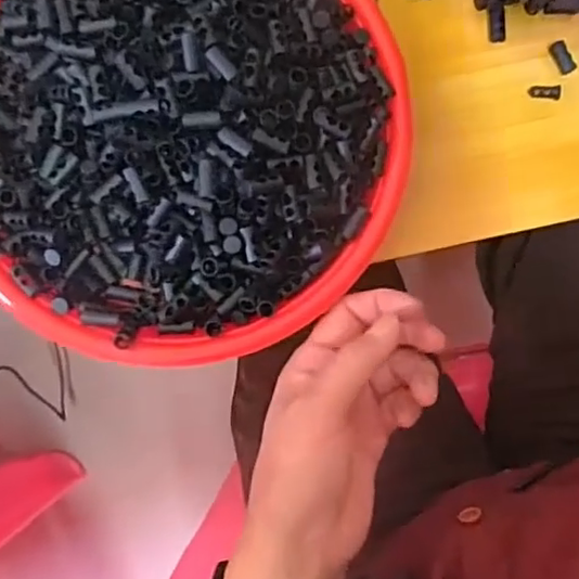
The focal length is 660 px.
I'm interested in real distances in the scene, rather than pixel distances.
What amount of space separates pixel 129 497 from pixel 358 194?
68.4cm

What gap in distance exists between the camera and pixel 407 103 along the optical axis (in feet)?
1.09

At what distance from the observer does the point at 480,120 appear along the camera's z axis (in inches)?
14.11

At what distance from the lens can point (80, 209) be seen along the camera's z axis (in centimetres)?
34.9

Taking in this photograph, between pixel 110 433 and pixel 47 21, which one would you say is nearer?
pixel 47 21

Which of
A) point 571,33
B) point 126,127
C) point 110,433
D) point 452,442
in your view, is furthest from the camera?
point 110,433

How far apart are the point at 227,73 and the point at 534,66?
6.79 inches

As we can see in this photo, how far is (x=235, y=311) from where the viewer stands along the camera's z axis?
1.121 ft

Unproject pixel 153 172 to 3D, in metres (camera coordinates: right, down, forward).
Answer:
(-0.066, -0.058, 0.329)

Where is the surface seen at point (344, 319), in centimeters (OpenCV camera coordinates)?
(2.8, 1.4, 33.1)

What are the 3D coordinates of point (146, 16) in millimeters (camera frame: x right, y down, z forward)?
(-69, -134, 324)

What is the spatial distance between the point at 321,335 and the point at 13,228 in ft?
0.54

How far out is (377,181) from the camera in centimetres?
33.5

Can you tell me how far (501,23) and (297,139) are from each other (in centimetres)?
14.0

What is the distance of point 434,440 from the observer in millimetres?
502

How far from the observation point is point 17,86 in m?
0.33

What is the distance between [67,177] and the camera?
33.5 cm

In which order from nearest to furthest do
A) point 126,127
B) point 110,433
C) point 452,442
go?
point 126,127 < point 452,442 < point 110,433

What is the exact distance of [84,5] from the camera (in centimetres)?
32.5

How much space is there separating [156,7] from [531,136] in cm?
20.9

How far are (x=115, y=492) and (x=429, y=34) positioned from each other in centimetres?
72.5

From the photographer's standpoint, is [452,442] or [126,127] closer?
[126,127]
